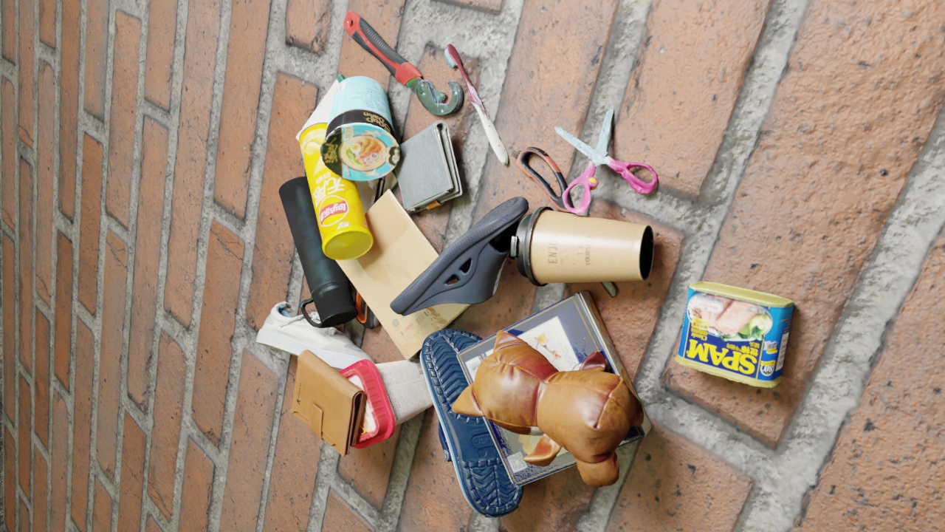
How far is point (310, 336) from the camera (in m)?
1.081
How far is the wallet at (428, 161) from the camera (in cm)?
94.4
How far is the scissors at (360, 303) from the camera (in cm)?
104.1
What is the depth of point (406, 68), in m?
0.968
